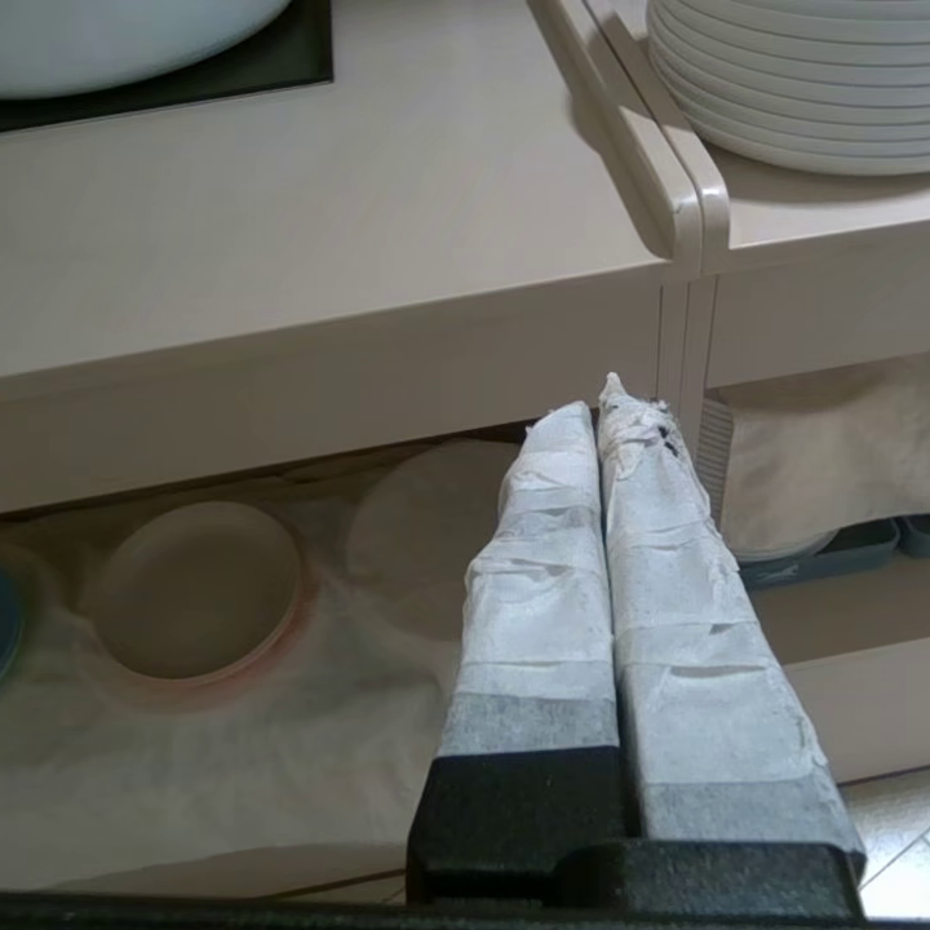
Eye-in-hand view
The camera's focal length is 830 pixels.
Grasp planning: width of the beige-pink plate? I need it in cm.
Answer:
19.1
